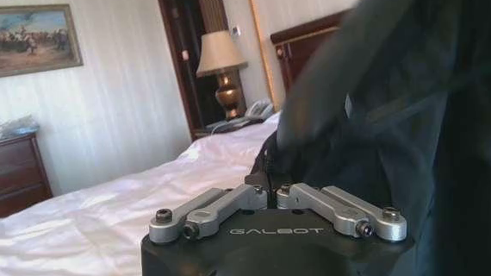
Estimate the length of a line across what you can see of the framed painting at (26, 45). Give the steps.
Real size ≈ 61.8 cm
Opposite edges: (21, 6), (30, 72)
Apparent size = √((30 − 21)² + (72 − 6)²) = 67 px
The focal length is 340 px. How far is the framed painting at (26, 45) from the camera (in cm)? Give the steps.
Distance = focal length × real size ÷ apparent size = 340 × 61.8 ÷ 67 = 313.6 cm
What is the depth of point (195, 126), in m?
4.022
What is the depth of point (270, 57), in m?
2.716
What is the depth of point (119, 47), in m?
3.635
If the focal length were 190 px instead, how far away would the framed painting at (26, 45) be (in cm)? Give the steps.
Distance = focal length × real size ÷ apparent size = 190 × 61.8 ÷ 67 = 175.3 cm
